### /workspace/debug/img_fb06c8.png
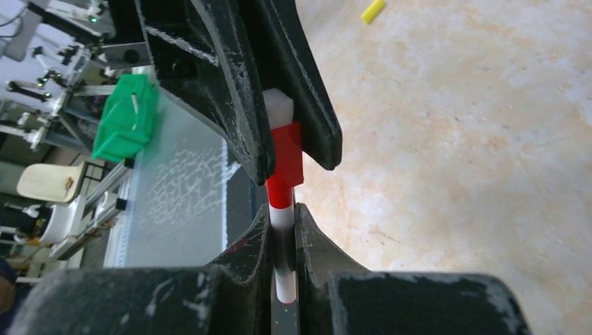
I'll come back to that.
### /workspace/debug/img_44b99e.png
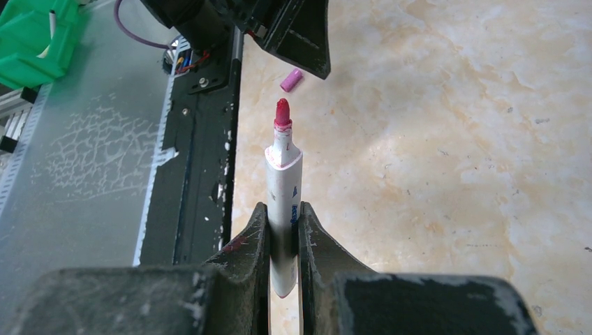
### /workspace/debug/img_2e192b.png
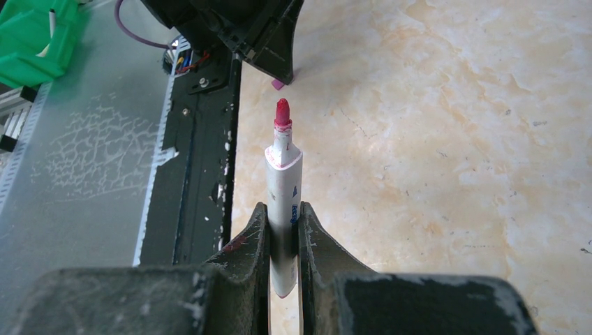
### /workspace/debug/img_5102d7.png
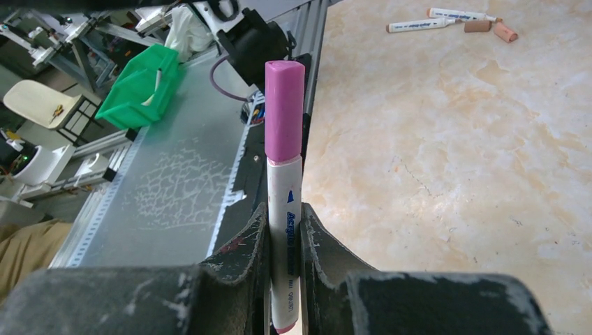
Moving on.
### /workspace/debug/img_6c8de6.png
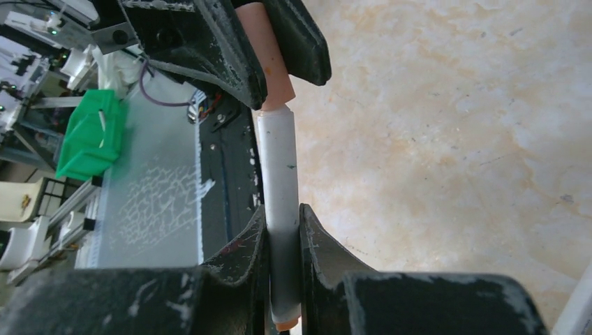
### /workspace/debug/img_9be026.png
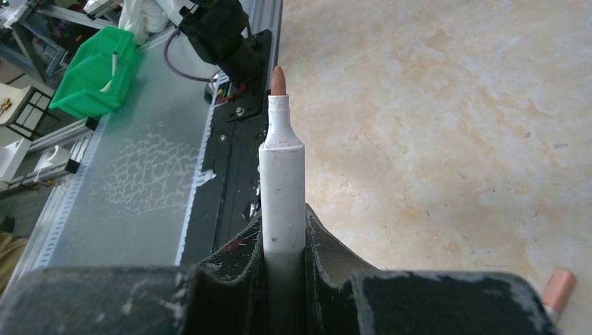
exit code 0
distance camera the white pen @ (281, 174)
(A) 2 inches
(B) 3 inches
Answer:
B
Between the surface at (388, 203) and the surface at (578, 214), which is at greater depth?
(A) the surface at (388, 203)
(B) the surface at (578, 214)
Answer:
A
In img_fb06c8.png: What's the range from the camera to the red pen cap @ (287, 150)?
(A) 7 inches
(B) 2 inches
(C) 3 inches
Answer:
C
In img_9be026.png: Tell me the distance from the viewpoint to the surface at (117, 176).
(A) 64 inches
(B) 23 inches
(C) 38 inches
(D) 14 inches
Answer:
B
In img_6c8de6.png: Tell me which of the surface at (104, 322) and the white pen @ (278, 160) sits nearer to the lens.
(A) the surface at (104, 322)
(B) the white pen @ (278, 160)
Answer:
A
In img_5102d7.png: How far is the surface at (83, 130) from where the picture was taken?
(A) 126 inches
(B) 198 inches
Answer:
A
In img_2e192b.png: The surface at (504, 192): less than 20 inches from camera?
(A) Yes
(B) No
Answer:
A
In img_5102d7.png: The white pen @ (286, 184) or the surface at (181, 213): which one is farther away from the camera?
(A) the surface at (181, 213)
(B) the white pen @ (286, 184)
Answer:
A
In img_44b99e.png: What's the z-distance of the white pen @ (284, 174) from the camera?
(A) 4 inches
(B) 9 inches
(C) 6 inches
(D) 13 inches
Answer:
A
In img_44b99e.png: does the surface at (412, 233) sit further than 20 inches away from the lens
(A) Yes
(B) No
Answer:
B
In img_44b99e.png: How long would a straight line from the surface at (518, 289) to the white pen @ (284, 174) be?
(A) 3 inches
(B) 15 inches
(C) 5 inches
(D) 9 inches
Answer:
D
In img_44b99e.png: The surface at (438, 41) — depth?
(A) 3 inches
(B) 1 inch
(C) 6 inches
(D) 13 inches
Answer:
D
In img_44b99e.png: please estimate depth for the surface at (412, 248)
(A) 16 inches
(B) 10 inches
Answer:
B
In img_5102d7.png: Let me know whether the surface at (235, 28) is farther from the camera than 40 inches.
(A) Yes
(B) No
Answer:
B
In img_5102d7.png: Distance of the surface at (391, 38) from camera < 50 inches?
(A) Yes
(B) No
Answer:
A
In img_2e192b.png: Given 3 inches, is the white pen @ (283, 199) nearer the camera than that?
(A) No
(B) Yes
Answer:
A
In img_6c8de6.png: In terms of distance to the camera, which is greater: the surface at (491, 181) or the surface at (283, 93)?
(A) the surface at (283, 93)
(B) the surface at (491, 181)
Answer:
B
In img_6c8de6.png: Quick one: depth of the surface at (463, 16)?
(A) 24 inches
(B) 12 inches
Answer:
B
